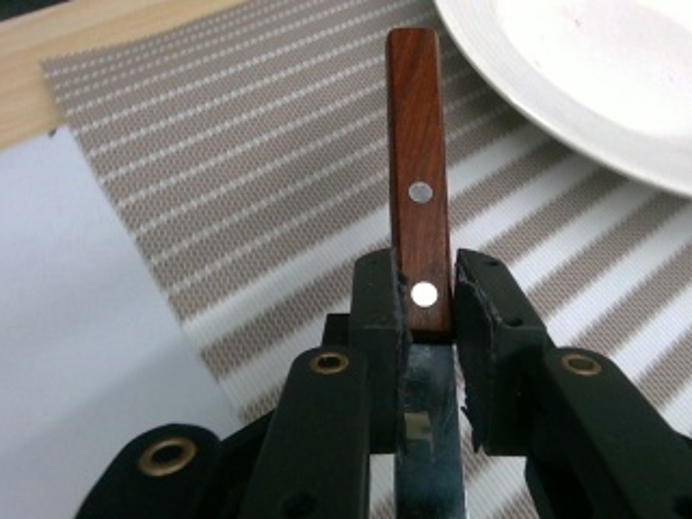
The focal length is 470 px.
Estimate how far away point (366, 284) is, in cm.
8.8
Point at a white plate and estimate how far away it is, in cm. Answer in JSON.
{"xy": [660, 87], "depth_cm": 21.0}
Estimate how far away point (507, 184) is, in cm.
18.6
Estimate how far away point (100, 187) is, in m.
0.167
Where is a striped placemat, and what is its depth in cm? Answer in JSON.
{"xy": [251, 163], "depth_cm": 17.8}
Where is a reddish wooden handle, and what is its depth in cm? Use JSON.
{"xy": [418, 139], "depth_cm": 10.7}
